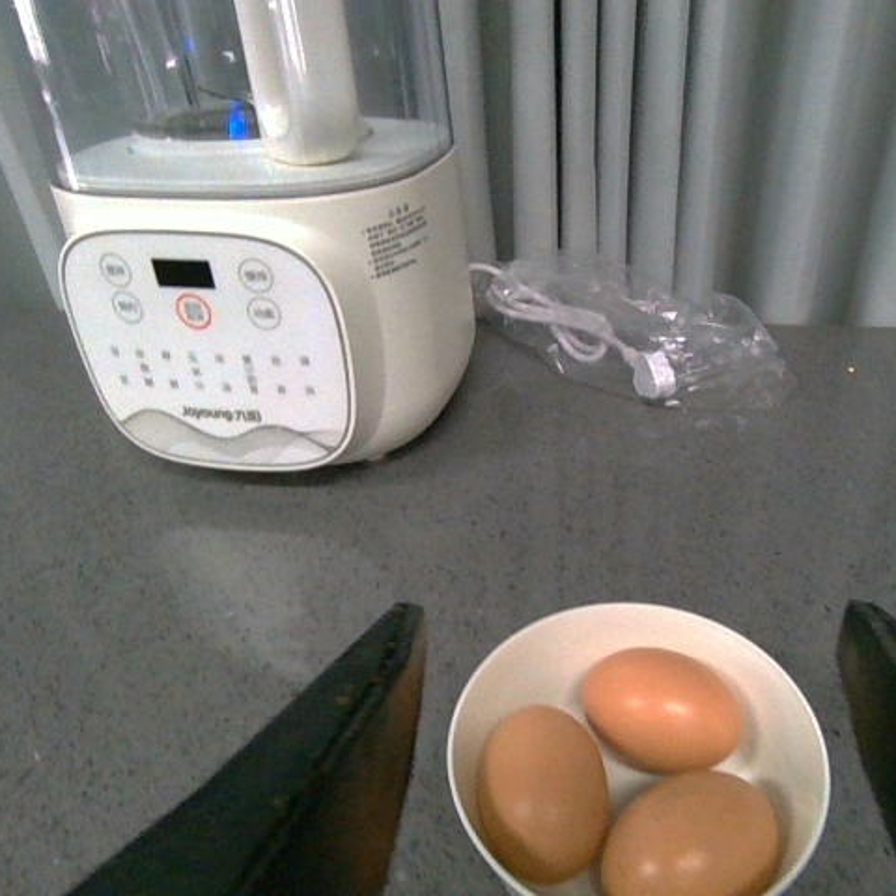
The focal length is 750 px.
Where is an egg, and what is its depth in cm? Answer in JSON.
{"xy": [659, 708], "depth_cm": 25.3}
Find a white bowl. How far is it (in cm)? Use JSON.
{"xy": [540, 667], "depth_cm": 27.3}
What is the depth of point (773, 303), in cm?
65.3
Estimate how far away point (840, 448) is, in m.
0.473
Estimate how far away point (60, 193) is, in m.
0.371
